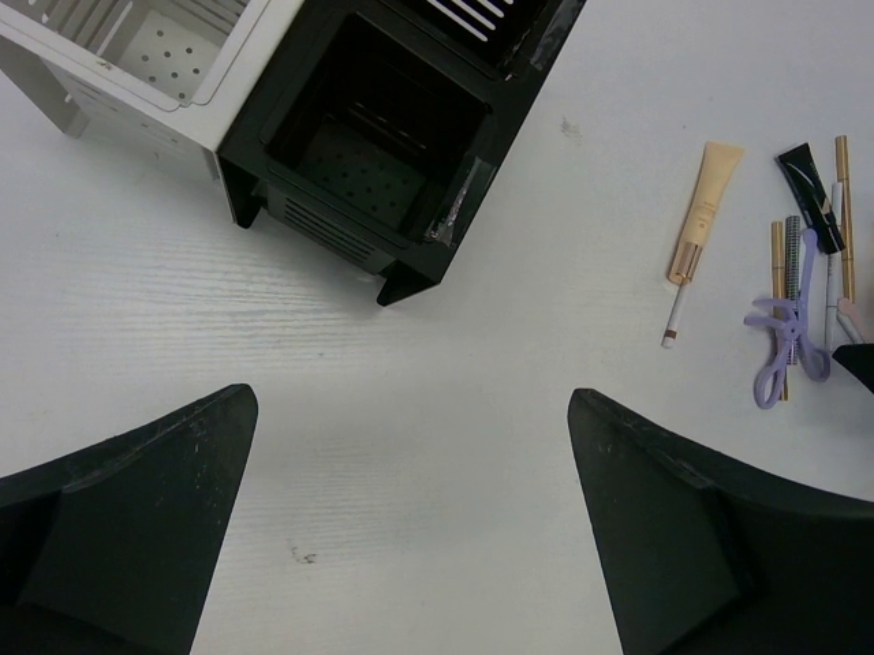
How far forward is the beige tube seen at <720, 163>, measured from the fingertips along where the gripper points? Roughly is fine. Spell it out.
thirty centimetres
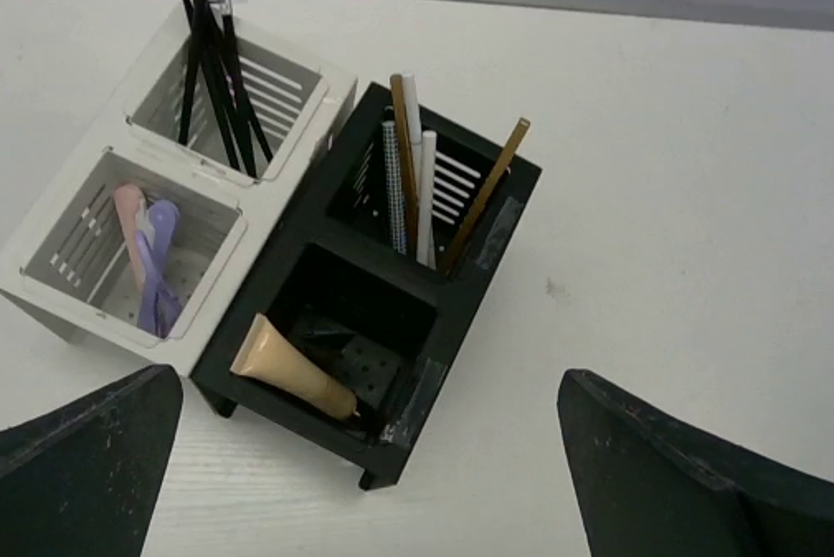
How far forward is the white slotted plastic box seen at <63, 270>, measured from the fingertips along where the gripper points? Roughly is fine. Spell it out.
fourteen centimetres
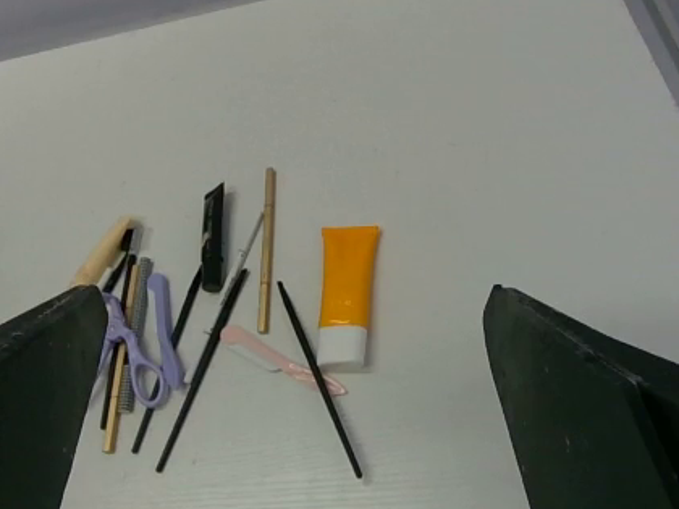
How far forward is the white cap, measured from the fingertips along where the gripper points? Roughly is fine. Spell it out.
fourteen centimetres
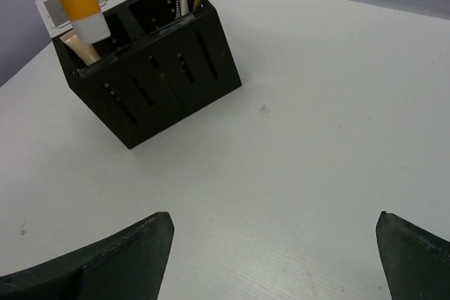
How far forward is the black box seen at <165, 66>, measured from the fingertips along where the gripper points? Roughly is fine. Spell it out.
twenty-nine centimetres
